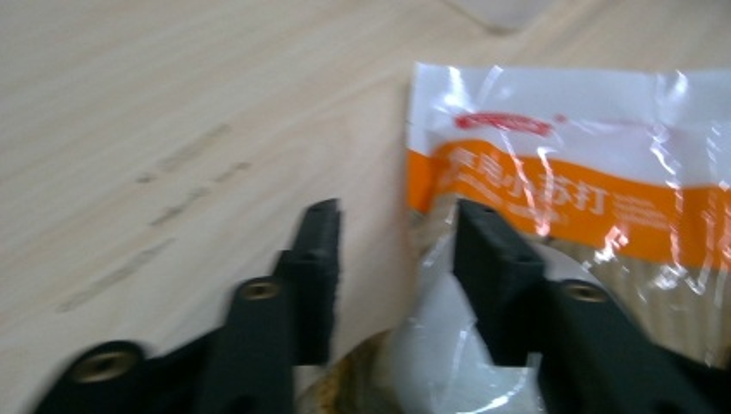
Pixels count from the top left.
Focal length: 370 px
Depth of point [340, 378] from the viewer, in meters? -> 0.133 m.
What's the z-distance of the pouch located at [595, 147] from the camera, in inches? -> 8.0 in.
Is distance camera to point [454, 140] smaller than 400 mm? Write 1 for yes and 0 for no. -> 1
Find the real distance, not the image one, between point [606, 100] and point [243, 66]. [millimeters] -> 217 mm.
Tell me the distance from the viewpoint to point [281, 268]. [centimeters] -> 7.6 cm.
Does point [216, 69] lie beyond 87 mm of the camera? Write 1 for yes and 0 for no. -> 1
